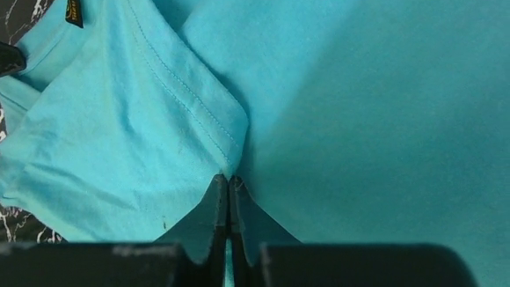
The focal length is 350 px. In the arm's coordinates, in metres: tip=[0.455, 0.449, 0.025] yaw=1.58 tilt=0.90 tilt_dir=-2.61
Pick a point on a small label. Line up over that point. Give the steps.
Small label: pixel (73, 18)
Going straight down, the gripper lands at: (237, 179)
Gap right in the picture ~ -0.097 m
Gap up in the picture ~ 0.081 m
Picture right, in the arm's axes = (cos(yaw), sin(yaw)) = (cos(1.58), sin(1.58)) = (-0.009, 1.000)
Picture up, in the arm's axes = (-sin(yaw), cos(yaw)) = (-1.000, -0.009)
Move = gap right * picture right + gap up * picture up = -0.097 * (-0.009, 1.000) + 0.081 * (-1.000, -0.009) = (-0.080, -0.098) m
Target = tip + move = (0.455, 0.449) + (-0.080, -0.098) = (0.375, 0.351) m
Distance to move = sqrt((-0.080)**2 + (-0.098)**2) = 0.127 m
Lined up to begin with (within 0.02 m)? 0.127 >= 0.02, so no
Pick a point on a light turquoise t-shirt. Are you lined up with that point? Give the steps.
Light turquoise t-shirt: pixel (325, 63)
Going straight down, the gripper lands at: (237, 179)
Gap right in the picture ~ 0.040 m
Gap up in the picture ~ 0.049 m
Picture right, in the arm's axes = (cos(yaw), sin(yaw)) = (cos(1.58), sin(1.58)) = (-0.009, 1.000)
Picture up, in the arm's axes = (-sin(yaw), cos(yaw)) = (-1.000, -0.009)
Move = gap right * picture right + gap up * picture up = 0.040 * (-0.009, 1.000) + 0.049 * (-1.000, -0.009) = (-0.049, 0.040) m
Target = tip + move = (0.455, 0.449) + (-0.049, 0.040) = (0.406, 0.489) m
Distance to move = sqrt((-0.049)**2 + 0.040**2) = 0.063 m
Lined up (within 0.02 m)? 0.063 >= 0.02, so no
